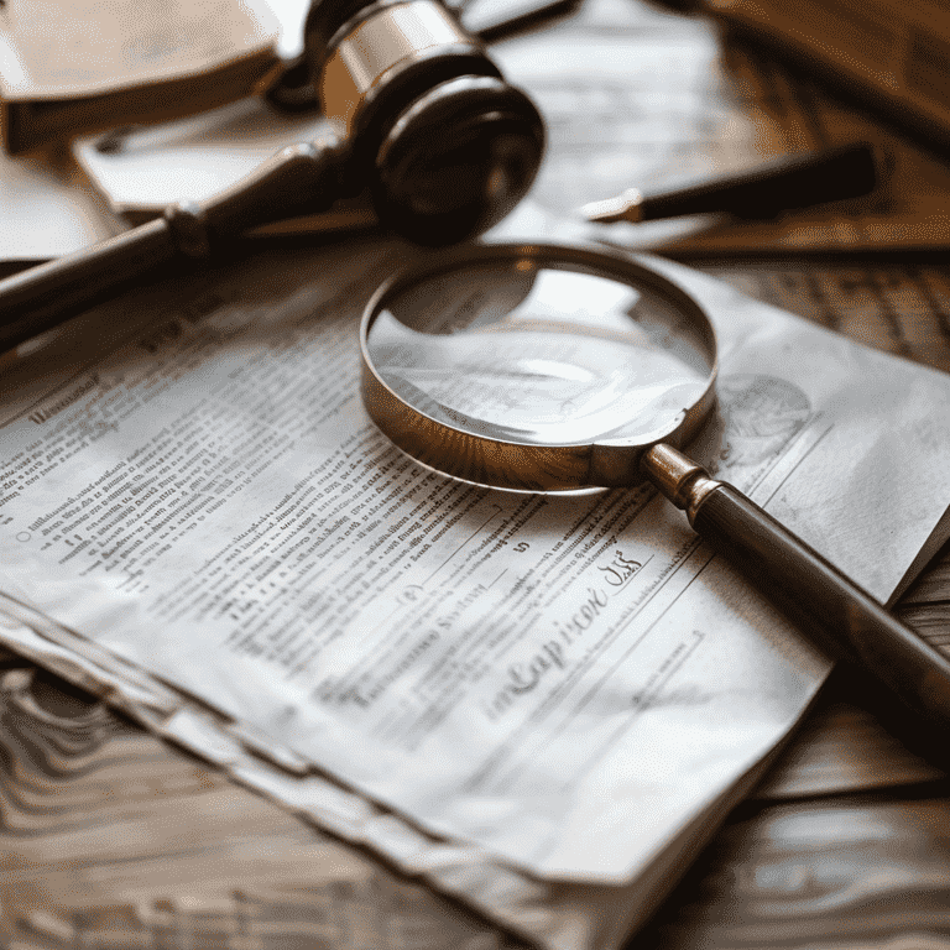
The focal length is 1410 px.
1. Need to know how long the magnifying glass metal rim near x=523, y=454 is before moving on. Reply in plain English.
3.0 inches, roughly.
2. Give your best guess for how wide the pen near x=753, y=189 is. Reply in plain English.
0.5 inches wide.
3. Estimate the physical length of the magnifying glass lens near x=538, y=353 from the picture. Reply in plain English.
I'd put the magnifying glass lens near x=538, y=353 at 3.1 inches.
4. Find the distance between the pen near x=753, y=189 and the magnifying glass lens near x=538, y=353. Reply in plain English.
Around 3.8 inches.
